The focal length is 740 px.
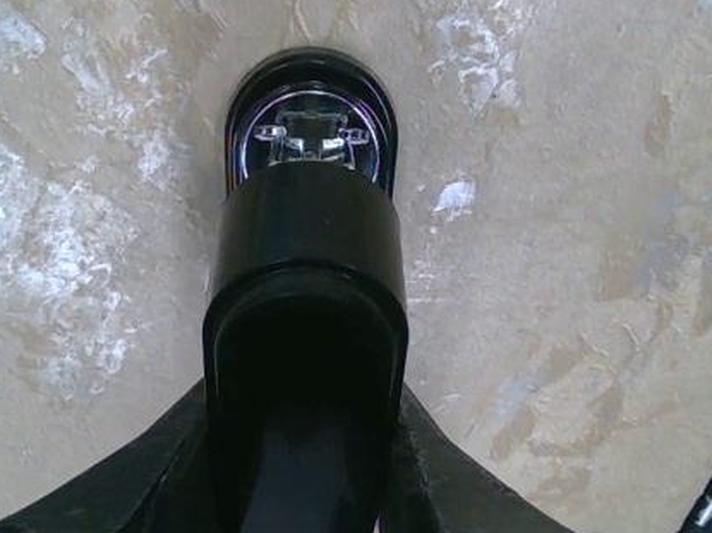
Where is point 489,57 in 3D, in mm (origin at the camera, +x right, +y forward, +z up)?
(29, 159, 45)

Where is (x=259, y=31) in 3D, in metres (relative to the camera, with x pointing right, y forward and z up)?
(-0.020, 0.151, 0.048)

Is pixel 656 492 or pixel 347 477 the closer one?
pixel 347 477

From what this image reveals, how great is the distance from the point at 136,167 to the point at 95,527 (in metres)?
0.101

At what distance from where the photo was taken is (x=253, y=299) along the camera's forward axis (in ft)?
0.300

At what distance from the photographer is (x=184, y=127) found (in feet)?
0.518

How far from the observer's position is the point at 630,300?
19.0cm

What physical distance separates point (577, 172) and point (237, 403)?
10.8 cm

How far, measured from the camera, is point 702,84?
16.7 cm

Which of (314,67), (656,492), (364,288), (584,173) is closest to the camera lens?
(364,288)

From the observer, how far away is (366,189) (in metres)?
0.109

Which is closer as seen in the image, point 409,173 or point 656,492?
point 409,173

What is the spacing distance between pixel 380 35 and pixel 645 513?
16.4 cm

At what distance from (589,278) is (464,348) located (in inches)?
1.42

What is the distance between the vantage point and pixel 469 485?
0.295 feet

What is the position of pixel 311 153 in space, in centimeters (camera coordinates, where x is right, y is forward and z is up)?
(-0.9, 14.3, 2.2)

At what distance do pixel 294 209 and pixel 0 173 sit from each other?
3.57 inches

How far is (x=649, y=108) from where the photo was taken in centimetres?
16.8

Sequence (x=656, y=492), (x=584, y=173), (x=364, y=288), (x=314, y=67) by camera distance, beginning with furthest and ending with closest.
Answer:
(x=656, y=492)
(x=584, y=173)
(x=314, y=67)
(x=364, y=288)

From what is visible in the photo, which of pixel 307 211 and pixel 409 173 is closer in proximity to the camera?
pixel 307 211

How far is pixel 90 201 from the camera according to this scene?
16.2 cm

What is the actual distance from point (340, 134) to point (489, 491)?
3.23 inches

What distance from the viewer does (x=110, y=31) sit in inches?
5.82
